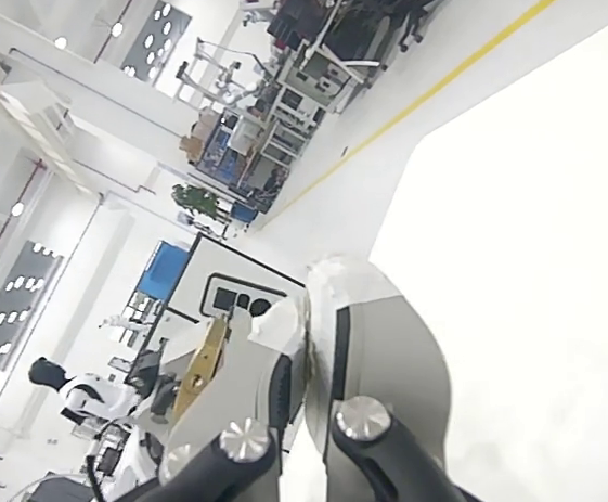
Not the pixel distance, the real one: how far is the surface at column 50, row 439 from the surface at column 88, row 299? roughly 166 centimeters
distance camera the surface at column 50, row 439 roughly 565 centimeters
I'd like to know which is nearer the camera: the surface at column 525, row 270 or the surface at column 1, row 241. the surface at column 525, row 270
